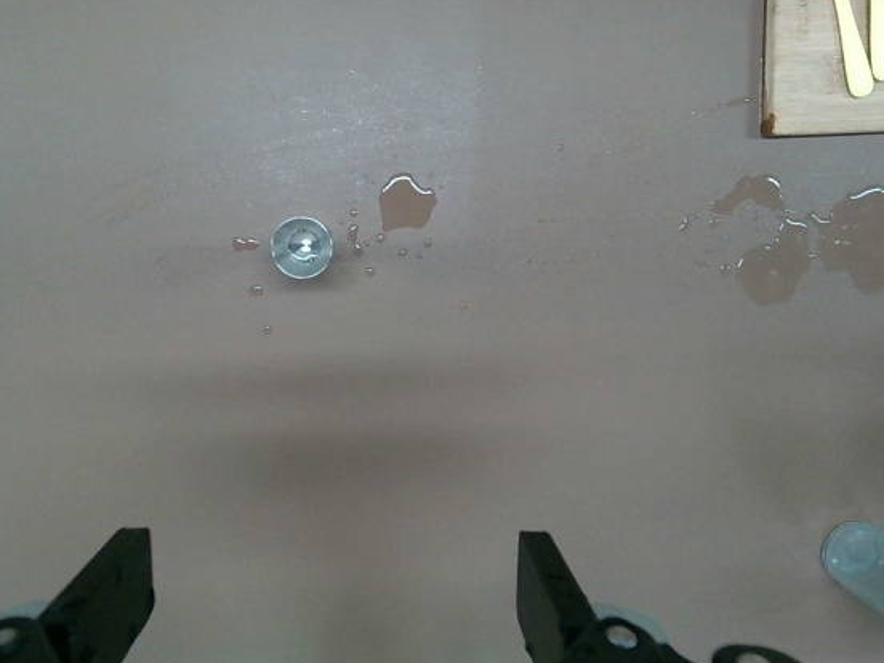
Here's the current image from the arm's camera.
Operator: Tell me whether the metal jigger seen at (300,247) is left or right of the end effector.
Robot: Left, judging by the image.
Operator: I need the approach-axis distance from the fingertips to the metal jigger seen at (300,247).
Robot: The metal jigger seen at (300,247) is 38.7 centimeters ahead.
